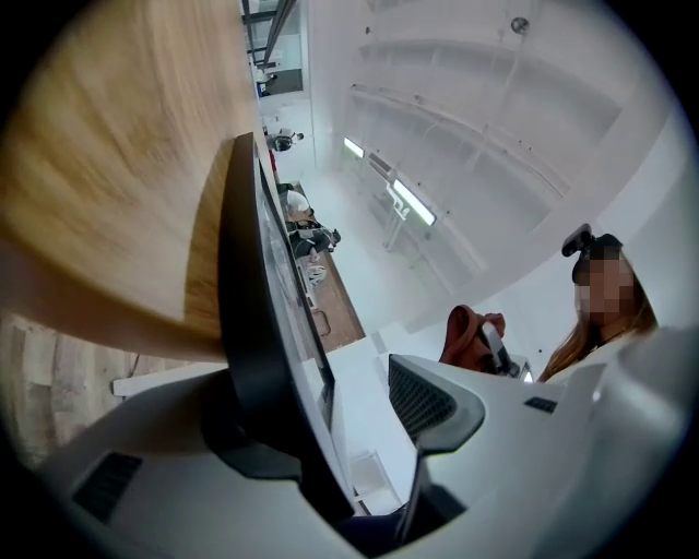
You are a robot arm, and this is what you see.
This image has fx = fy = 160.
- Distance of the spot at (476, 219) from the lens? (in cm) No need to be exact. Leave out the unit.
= 231
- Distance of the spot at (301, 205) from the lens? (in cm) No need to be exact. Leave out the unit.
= 381
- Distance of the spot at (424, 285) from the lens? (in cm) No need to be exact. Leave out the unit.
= 384
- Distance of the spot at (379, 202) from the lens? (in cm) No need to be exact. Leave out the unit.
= 437
